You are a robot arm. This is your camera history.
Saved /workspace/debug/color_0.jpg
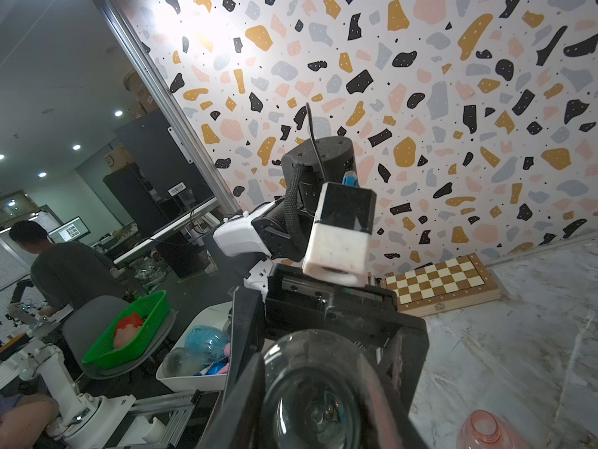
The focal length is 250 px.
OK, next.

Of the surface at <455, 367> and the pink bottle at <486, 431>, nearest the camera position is the pink bottle at <486, 431>.
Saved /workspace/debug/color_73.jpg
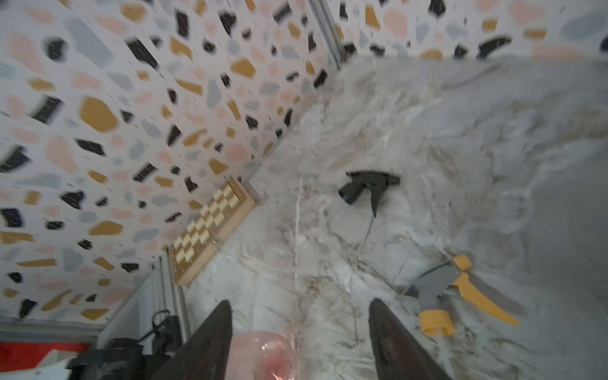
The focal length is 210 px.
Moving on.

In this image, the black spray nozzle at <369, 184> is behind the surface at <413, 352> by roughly 287 mm.
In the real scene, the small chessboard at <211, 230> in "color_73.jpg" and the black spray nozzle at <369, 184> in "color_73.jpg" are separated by 366 mm, point to point.
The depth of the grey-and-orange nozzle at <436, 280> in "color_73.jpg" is 247 mm.
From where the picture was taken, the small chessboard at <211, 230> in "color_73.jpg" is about 495 mm away.
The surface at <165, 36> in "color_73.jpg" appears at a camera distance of 436 mm.
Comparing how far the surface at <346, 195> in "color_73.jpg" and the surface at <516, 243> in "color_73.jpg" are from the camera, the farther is the surface at <346, 195> in "color_73.jpg".
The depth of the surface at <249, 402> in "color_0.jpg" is 69 mm.
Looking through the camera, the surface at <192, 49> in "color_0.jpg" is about 596 mm away.
